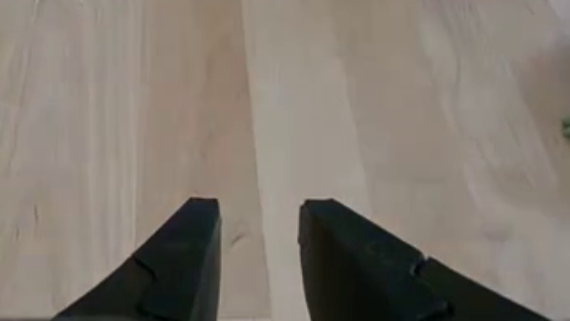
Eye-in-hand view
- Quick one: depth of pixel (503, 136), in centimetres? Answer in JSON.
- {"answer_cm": 26.6}
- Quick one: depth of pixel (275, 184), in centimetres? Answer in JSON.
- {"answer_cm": 21.5}
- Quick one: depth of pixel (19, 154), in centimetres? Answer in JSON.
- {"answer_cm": 18.6}
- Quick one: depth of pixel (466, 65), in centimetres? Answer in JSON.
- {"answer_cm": 28.3}
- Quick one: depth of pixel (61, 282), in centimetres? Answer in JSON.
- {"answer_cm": 17.2}
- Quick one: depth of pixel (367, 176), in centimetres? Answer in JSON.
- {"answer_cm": 23.1}
